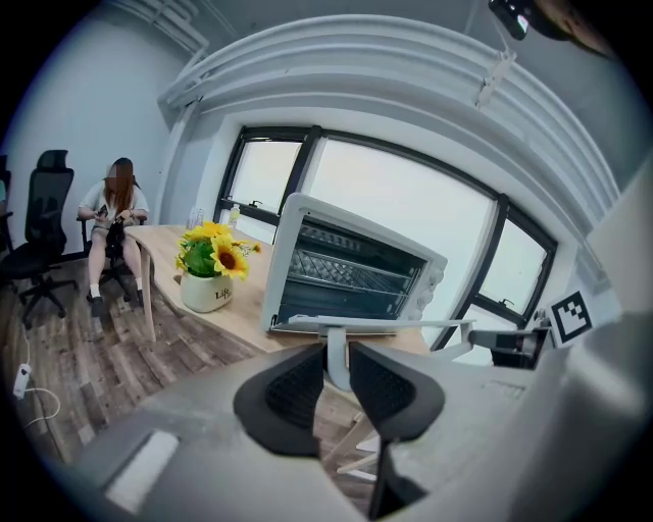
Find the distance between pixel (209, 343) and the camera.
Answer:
around 32.4 inches
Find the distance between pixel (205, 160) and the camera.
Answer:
around 42.9 inches
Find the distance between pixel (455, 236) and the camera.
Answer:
around 39.1 inches
